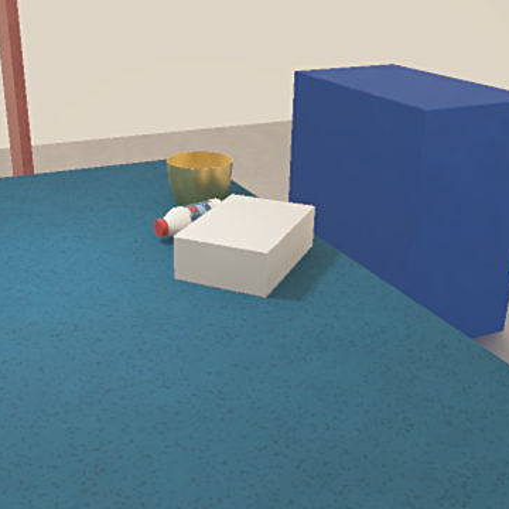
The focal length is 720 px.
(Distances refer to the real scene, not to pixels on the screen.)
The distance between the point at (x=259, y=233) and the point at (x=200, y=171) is 31.2 centimetres.
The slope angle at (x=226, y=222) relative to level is 0°.
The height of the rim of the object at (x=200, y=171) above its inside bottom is 8.4 centimetres.
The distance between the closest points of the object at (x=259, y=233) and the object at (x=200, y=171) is 11.6 centimetres.
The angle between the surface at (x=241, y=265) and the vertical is 0°.
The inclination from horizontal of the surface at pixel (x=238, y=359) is 0°.
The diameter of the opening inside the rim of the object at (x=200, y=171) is 12.7 centimetres.
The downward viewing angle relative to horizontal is 23°.
